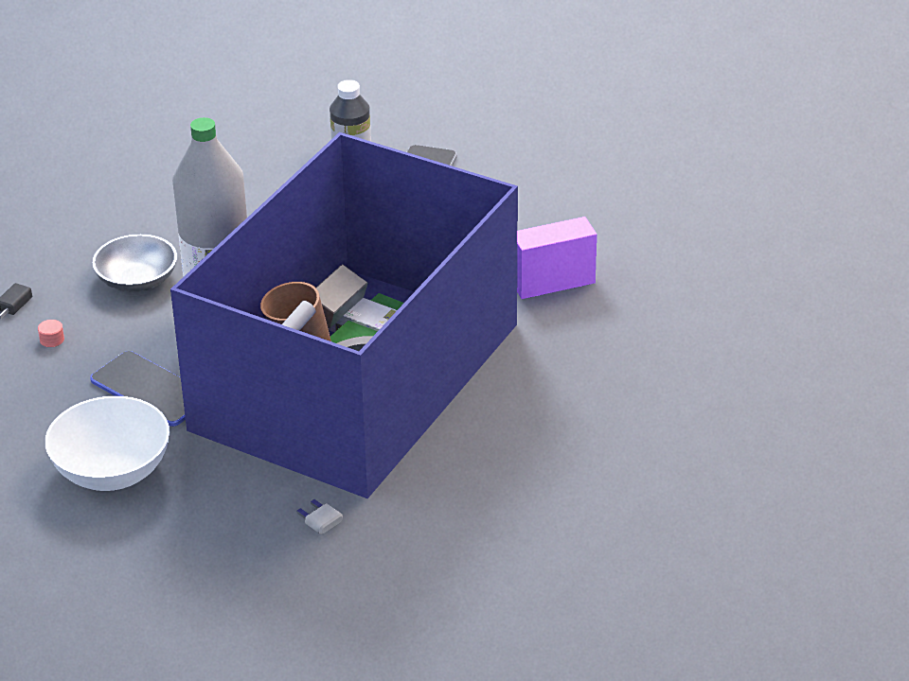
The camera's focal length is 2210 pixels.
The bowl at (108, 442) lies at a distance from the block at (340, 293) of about 0.36m.
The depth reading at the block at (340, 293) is 2.82m.
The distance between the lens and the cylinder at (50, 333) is 2.85m.
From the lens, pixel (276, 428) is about 2.64m away.
